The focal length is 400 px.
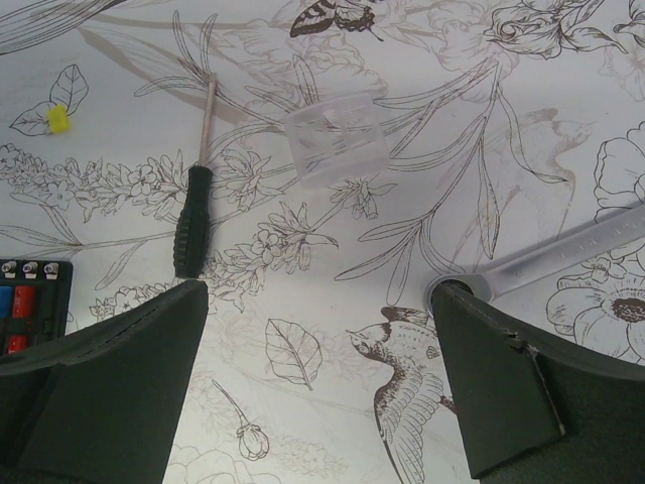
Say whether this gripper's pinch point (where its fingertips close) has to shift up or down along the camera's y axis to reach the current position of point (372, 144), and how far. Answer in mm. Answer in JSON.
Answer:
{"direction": "up", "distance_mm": 85}

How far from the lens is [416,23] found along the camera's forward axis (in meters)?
0.28

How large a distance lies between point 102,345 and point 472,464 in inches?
4.10

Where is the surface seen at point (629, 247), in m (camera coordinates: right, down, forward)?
(0.188, 0.002, 0.242)

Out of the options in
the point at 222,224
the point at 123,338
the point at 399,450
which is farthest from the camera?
the point at 222,224

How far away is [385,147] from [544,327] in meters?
0.15

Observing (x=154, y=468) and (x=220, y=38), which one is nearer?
(x=154, y=468)

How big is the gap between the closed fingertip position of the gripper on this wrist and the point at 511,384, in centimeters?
7.7

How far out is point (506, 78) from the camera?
26.6cm

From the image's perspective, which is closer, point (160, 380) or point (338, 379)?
point (160, 380)

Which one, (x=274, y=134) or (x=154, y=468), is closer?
(x=154, y=468)

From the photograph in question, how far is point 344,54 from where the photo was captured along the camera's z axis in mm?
278

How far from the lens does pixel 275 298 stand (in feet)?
0.84

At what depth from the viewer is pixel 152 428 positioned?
0.332ft

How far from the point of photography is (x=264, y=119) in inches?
10.84

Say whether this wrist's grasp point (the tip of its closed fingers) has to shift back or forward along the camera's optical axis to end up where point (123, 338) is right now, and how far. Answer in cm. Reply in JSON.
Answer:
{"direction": "back", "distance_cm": 6.2}

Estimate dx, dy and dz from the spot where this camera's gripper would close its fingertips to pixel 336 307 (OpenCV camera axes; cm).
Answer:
(1.2, 2.2, 10.3)

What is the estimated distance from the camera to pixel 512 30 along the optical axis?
0.27m

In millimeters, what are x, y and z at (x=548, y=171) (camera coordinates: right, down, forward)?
(145, -47, 255)

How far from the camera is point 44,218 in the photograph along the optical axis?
0.908ft

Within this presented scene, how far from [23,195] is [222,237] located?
0.498ft

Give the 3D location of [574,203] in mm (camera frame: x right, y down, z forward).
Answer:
(159, -26, 250)

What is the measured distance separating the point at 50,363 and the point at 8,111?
1.034ft

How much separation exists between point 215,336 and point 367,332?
9.8 cm

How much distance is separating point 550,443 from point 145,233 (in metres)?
0.26

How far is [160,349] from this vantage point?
0.10 metres

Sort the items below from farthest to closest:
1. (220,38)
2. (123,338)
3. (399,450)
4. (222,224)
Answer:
(220,38) → (222,224) → (399,450) → (123,338)
